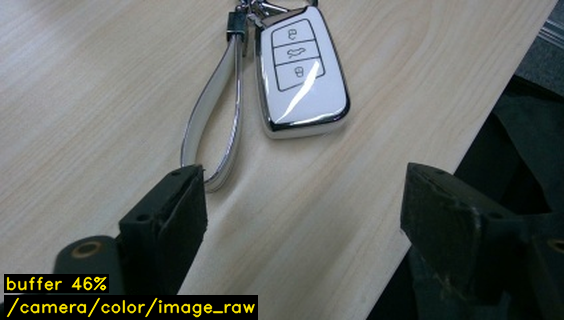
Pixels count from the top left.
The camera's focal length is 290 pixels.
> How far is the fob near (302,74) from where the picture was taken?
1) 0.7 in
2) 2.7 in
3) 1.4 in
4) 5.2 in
4
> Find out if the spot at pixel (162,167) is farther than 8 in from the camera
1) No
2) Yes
1
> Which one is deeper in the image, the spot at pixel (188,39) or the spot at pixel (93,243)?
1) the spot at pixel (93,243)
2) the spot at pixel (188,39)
2
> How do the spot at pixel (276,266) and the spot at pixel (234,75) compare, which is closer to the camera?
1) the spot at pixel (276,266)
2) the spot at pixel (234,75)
1
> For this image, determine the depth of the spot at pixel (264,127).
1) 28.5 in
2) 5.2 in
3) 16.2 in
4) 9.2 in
2
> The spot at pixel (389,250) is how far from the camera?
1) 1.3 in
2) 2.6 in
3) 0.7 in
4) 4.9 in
4
